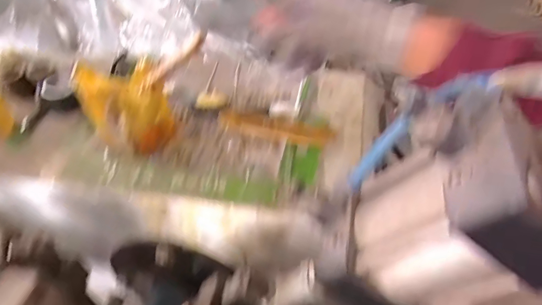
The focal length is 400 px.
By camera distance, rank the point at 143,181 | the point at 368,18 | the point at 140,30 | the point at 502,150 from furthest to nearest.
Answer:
the point at 140,30
the point at 143,181
the point at 368,18
the point at 502,150

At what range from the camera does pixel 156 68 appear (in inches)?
16.92

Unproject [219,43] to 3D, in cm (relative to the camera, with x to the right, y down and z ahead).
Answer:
(-23.7, -50.2, 185.9)

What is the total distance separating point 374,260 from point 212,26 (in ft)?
5.927

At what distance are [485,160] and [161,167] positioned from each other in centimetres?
34.0

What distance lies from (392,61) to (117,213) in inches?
13.00

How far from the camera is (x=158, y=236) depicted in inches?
18.01

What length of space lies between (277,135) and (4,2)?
2.103m

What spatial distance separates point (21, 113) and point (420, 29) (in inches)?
19.51

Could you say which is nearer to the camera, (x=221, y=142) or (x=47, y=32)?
(x=221, y=142)

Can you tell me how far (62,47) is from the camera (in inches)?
76.64

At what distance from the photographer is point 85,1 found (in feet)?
6.248

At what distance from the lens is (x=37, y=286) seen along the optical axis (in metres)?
0.329

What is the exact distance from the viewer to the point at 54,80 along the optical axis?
0.519 meters

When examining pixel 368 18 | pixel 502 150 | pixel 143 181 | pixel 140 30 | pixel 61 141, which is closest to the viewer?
pixel 502 150

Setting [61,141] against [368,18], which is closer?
[368,18]

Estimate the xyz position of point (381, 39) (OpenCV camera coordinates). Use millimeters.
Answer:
(92, -94, 336)

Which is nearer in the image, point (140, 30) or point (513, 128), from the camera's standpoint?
point (513, 128)

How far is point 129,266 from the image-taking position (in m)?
0.520

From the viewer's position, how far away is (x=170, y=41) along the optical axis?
183.6 cm

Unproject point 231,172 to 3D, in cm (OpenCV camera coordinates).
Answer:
(-4.4, 2.2, 44.5)

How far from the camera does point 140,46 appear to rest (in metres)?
1.759

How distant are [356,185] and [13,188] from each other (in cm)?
40.4
